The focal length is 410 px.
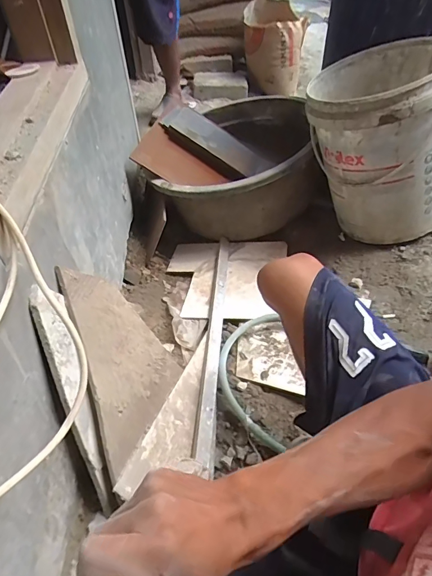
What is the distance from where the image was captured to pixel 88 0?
31.21 inches

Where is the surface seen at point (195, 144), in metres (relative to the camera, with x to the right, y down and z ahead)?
(-0.058, -0.405, 1.142)

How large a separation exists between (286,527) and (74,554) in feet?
1.46

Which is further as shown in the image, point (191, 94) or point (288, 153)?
point (191, 94)

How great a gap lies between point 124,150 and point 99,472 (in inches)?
30.65

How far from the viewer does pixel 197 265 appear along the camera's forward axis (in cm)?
108.8

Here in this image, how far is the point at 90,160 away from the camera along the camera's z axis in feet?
2.51

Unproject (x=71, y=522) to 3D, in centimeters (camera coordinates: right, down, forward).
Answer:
(-21.0, 34.2, 59.0)

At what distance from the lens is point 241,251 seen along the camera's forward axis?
1.09 metres

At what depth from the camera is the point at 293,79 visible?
195.5 cm

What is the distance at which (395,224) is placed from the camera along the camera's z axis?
0.94 metres

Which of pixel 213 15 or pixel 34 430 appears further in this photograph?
pixel 213 15

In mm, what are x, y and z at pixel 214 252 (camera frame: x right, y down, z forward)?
(-5, -98, 1107)

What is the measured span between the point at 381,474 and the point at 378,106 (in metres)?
0.67

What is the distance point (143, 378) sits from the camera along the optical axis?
67.4 cm

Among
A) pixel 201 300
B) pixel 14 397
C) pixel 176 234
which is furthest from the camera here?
pixel 176 234

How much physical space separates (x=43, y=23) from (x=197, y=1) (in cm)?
139.5

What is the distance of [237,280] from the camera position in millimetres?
1017

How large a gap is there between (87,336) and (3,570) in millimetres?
280

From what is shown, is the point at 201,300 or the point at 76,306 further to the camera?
the point at 201,300

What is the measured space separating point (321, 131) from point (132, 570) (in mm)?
862

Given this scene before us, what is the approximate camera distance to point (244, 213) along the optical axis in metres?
1.01

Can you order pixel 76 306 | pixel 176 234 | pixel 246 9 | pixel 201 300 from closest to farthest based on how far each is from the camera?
pixel 76 306 → pixel 201 300 → pixel 176 234 → pixel 246 9
